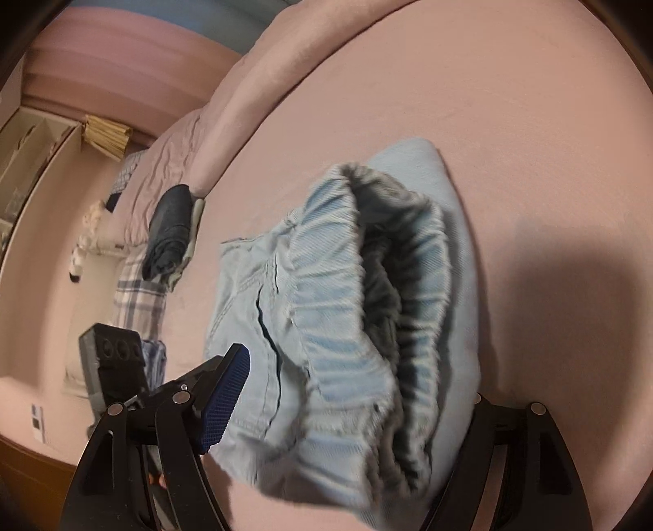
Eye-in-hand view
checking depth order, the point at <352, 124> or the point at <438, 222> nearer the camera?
The point at <438, 222>
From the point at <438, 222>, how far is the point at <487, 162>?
5.5 centimeters
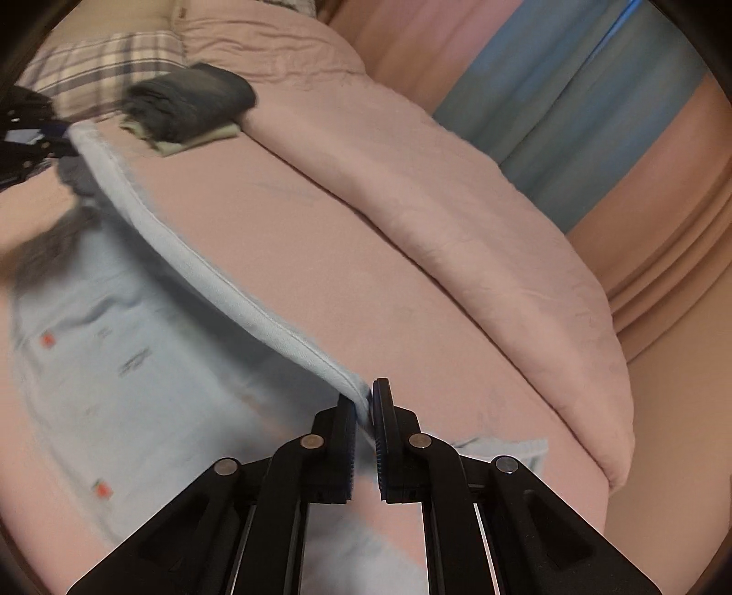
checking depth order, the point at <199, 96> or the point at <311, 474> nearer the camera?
The point at <311, 474>
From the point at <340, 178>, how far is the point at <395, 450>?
24.0 centimeters
